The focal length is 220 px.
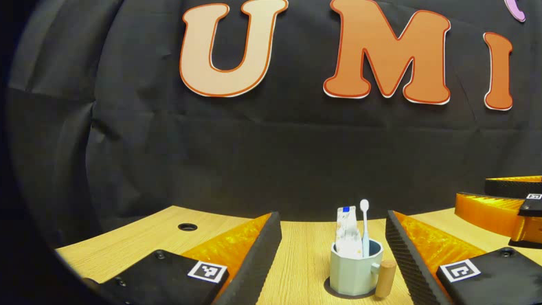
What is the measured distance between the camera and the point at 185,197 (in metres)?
0.68

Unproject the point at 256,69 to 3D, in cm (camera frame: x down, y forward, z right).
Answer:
(-23.5, 52.2, -4.5)

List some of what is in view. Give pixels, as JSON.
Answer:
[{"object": "dark round coaster", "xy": [339, 295]}, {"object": "wooden handle", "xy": [385, 279]}]

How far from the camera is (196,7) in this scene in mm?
509

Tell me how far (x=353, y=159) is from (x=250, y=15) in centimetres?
53.4

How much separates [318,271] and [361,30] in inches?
26.67

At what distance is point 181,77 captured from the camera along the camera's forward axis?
22.21 inches

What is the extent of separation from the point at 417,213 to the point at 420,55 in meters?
0.58

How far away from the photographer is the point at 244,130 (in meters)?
0.58

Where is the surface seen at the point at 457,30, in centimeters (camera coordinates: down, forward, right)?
(-41.6, 38.5, 54.7)

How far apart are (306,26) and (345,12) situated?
0.12 m

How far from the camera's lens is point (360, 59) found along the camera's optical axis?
0.47 m

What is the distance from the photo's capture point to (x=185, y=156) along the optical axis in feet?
2.07

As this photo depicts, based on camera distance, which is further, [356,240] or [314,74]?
[314,74]

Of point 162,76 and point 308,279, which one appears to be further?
point 162,76

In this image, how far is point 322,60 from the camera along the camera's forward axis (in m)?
0.49

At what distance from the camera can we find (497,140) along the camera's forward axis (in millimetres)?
449
